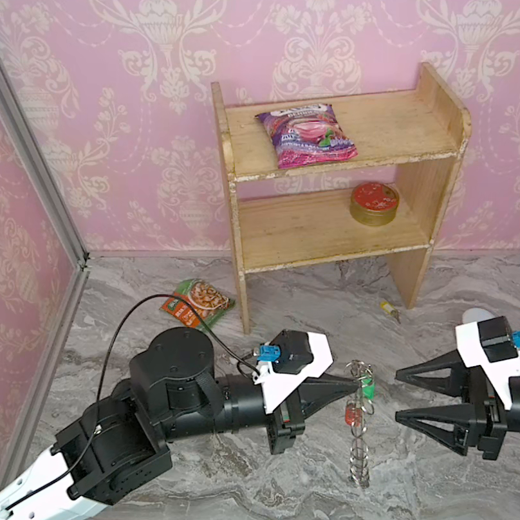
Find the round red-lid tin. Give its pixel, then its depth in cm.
(374, 204), 98.0 cm
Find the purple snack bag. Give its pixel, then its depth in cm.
(310, 134), 77.2 cm
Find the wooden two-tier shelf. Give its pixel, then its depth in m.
(376, 177), 1.089 m
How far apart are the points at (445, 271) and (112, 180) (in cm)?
83.8
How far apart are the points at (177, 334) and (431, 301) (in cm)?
84.4
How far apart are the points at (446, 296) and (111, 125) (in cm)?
84.6
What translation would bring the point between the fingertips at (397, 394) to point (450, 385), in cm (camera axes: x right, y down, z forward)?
6.4, -0.7, 1.6
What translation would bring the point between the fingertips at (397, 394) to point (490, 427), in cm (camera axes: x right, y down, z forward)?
7.0, 1.6, -7.2
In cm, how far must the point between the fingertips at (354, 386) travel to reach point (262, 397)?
11.1
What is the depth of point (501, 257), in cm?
123.9
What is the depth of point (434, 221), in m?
0.919
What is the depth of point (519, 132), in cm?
101.6
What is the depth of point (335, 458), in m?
0.894
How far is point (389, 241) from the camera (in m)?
0.961
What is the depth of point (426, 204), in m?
0.933
